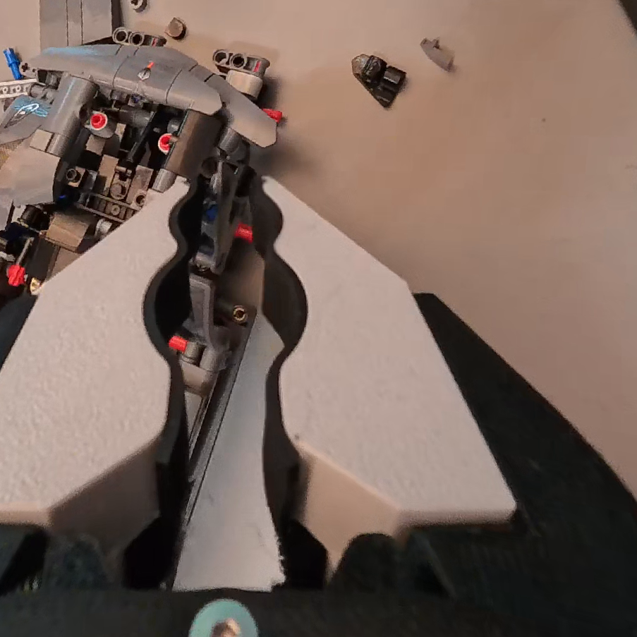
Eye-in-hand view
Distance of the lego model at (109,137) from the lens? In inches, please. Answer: roughly 7.9 inches
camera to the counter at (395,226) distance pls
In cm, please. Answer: roughly 22.5 centimeters
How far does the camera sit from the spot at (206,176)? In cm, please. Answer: roughly 19.6 centimeters
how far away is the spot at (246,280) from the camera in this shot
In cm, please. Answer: roughly 23.8 centimeters
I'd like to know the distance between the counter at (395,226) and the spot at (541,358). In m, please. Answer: roughly 0.069 meters
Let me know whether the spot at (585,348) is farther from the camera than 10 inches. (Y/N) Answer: N
